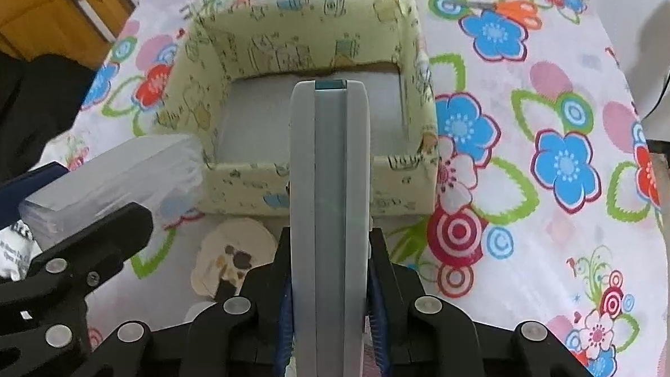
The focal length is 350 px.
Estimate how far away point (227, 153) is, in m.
0.314
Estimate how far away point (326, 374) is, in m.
0.091
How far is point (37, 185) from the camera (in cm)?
11.8
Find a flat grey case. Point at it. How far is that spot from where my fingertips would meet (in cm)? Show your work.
Where the fingertips would meet: at (333, 247), depth ≈ 12.9 cm
Flat grey case: at (330, 239), depth ≈ 8.6 cm
Ahead = object depth - fingertip depth = 8.6 - 12.9 = -4.3 cm
Right of the fingertips ≈ -0.1 cm
Down from the fingertips ≈ -1.4 cm
Total distance = √(ahead² + right² + down²) = √((-4.3)² + (-0.1)² + (-1.4)²) = 4.5 cm
